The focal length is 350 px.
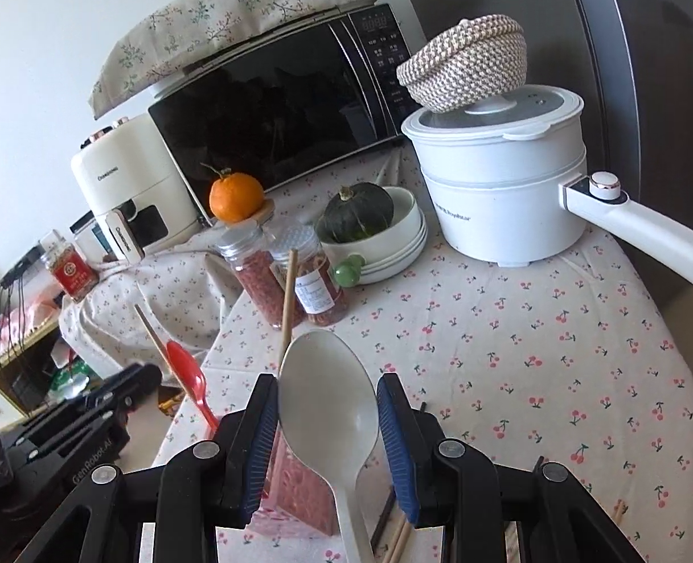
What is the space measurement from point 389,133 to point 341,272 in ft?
1.03

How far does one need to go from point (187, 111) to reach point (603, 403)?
26.33 inches

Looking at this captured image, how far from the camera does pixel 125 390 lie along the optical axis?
0.18 m

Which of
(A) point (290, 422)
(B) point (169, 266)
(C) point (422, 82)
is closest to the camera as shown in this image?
(A) point (290, 422)

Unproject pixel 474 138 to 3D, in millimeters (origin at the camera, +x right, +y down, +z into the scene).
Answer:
(125, -139, 306)

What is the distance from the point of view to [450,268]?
447mm

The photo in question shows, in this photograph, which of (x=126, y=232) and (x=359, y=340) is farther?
(x=126, y=232)

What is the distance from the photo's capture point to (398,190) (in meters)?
0.50

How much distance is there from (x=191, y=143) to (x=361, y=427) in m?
0.56

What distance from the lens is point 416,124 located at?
0.39 m

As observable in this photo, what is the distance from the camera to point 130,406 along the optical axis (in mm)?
169

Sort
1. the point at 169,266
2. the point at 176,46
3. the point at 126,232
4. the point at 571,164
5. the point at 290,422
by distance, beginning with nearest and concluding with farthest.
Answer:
the point at 290,422 < the point at 571,164 < the point at 176,46 < the point at 126,232 < the point at 169,266

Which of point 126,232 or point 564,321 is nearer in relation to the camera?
point 564,321

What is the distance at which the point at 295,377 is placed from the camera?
12.5 centimetres

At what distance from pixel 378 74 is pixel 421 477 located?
59.3 centimetres

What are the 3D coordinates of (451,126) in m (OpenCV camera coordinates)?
(0.117, -0.173, 0.352)

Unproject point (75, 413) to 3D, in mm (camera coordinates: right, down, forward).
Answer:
(-179, 86, 169)

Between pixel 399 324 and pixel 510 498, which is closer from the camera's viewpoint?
pixel 510 498

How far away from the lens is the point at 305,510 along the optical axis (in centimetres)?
21.1

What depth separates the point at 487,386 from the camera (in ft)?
0.98

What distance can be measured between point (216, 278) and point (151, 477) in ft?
2.02

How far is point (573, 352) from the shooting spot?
28.2cm

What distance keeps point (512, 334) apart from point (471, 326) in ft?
0.15
